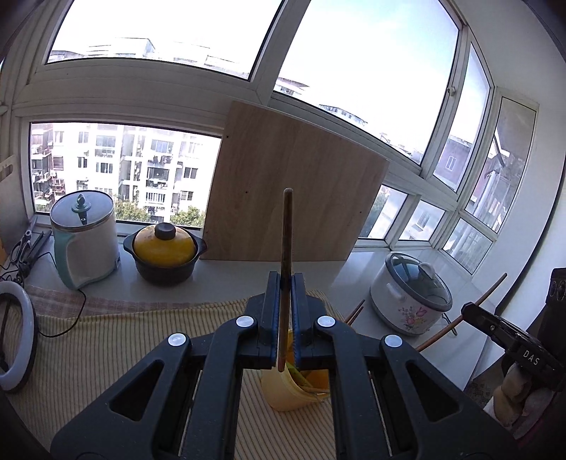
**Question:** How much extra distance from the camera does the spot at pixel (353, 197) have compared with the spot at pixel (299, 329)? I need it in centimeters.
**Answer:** Around 61.0 cm

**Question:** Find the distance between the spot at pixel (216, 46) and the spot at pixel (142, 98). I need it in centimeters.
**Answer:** Around 20.6 cm

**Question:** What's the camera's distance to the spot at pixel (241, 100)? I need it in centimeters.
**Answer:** Around 42.5 cm

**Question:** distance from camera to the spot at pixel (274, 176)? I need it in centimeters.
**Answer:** Around 53.5 cm

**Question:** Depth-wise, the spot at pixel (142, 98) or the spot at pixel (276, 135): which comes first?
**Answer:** The spot at pixel (142, 98)

